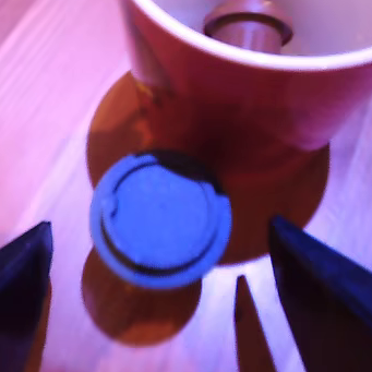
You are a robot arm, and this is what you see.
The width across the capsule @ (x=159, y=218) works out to 36 millimeters.
